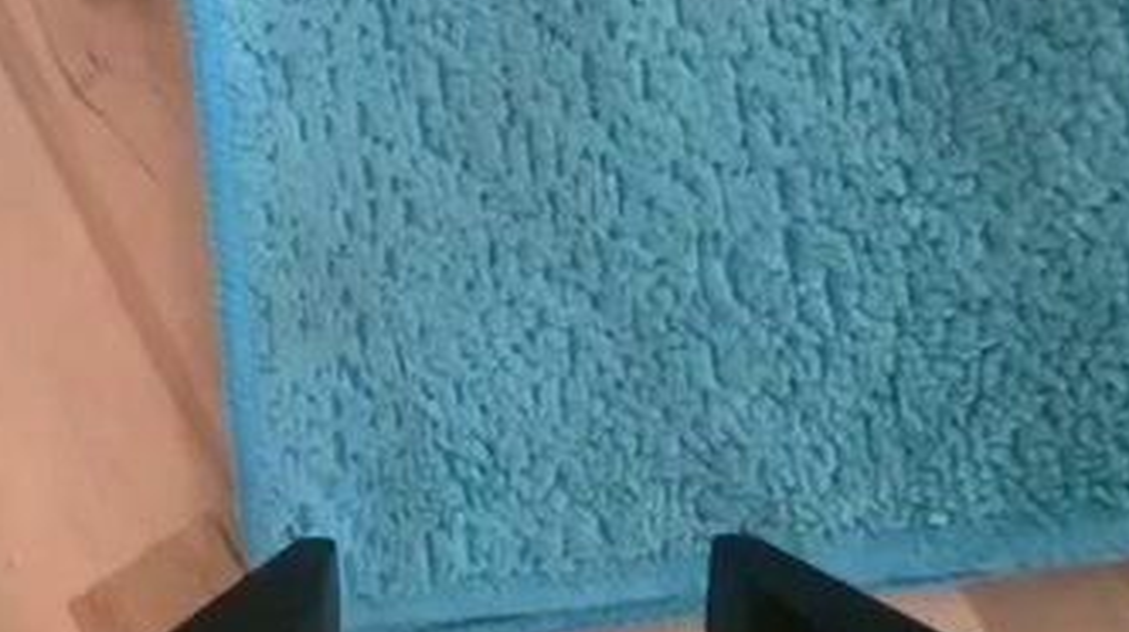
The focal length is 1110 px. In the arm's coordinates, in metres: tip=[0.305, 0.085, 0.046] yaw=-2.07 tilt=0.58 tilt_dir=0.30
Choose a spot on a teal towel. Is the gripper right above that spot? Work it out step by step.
Teal towel: pixel (794, 191)
Where the gripper would land: (664, 538)
Offset right in the image ≈ 0.018 m
Offset up in the image ≈ 0.048 m
Image right, in the arm's axes = (cos(yaw), sin(yaw)) = (cos(-2.07), sin(-2.07)) = (-0.479, -0.878)
Image up, in the arm's axes = (-sin(yaw), cos(yaw)) = (0.878, -0.479)
Move = offset right * image right + offset up * image up = 0.018 * (-0.479, -0.878) + 0.048 * (0.878, -0.479) = (0.034, -0.039) m
Goal = tip + move = (0.305, 0.085) + (0.034, -0.039) = (0.339, 0.046) m
Length of the move = sqrt(0.034^2 + (-0.039)^2) = 0.052 m
Lined up (within 0.02 m)? 0.052 >= 0.02, so no
